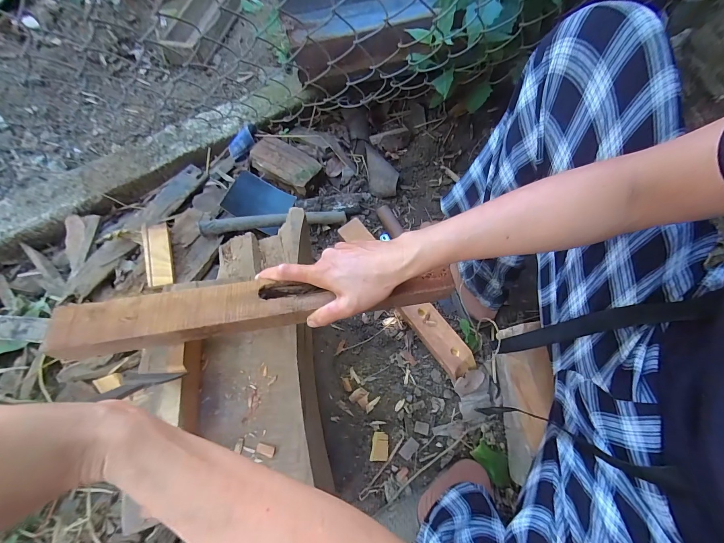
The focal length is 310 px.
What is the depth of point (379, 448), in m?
0.522
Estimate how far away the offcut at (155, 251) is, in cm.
55.0
